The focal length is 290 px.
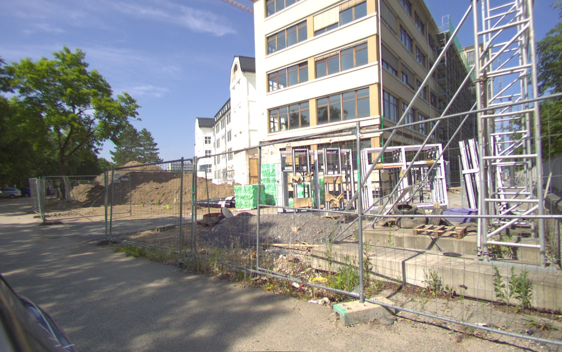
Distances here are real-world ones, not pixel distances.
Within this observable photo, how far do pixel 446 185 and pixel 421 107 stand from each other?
28.4 m

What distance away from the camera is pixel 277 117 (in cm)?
3005

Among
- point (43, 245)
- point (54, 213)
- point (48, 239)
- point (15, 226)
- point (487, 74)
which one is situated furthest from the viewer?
point (54, 213)

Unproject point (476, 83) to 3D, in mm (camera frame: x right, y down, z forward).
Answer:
(2360, -1050, 3448)

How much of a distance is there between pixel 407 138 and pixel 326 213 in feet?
74.5

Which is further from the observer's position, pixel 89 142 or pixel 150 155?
pixel 150 155

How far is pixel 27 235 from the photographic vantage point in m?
9.56

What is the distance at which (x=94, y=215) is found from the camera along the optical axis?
15.3m

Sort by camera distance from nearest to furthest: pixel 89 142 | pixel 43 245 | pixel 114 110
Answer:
pixel 43 245 < pixel 114 110 < pixel 89 142

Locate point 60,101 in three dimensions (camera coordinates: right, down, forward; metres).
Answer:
(-15.58, -5.11, 21.04)

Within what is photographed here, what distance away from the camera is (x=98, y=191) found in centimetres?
2618

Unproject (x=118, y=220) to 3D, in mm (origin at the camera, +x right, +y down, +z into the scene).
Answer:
(-7501, 2083, 13856)

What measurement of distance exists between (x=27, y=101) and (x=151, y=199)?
39.8 feet

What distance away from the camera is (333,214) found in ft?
32.1

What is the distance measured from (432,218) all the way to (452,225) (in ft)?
3.44

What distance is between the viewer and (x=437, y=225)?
580 cm

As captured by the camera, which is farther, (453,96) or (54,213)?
(54,213)

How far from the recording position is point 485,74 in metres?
3.57

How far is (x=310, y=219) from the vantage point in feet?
25.7

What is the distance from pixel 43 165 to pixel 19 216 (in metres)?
54.1

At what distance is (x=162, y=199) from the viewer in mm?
21452

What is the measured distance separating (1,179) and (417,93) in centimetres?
5596
